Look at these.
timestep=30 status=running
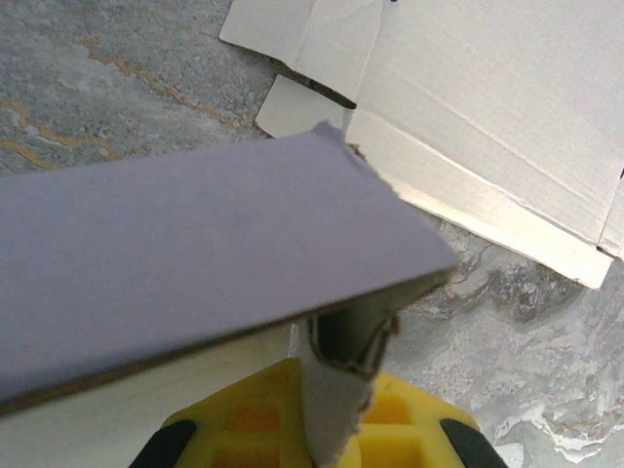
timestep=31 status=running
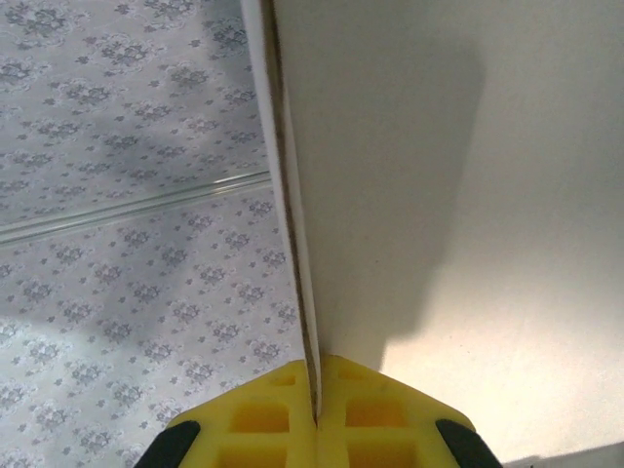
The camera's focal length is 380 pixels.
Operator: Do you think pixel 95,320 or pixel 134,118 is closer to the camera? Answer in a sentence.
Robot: Out of pixel 95,320 and pixel 134,118, closest to the camera is pixel 134,118.
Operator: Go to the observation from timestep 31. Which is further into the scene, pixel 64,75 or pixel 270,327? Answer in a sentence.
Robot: Of pixel 64,75 and pixel 270,327, the one sitting further away is pixel 270,327.
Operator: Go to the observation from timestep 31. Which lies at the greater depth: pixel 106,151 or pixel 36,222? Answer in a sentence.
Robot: Of the two, pixel 106,151 and pixel 36,222, the farther is pixel 36,222.
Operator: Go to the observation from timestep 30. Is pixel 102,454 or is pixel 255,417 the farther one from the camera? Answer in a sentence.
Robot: Of the pair pixel 102,454 and pixel 255,417, the one farther out is pixel 102,454.
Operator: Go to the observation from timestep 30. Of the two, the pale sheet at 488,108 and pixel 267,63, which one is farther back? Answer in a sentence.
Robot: When the pale sheet at 488,108 and pixel 267,63 are compared by camera distance, the farther is the pale sheet at 488,108.
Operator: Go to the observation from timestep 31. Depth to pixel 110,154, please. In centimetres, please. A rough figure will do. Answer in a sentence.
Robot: By my estimate, pixel 110,154 is 62 cm from the camera.
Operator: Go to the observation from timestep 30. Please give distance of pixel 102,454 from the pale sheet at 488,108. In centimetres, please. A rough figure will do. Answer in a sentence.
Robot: Measured in 3D, the distance from pixel 102,454 to the pale sheet at 488,108 is 22 cm.
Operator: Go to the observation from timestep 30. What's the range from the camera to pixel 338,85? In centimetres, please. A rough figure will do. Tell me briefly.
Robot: From the lens, pixel 338,85 is about 15 cm away.
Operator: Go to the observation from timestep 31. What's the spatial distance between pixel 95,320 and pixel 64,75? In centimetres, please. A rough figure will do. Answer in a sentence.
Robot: The direct distance between pixel 95,320 and pixel 64,75 works out to 46 cm.
